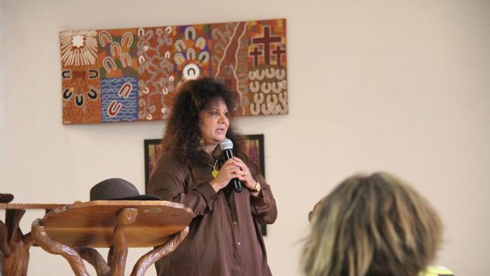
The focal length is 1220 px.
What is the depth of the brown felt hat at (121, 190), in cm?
495.1
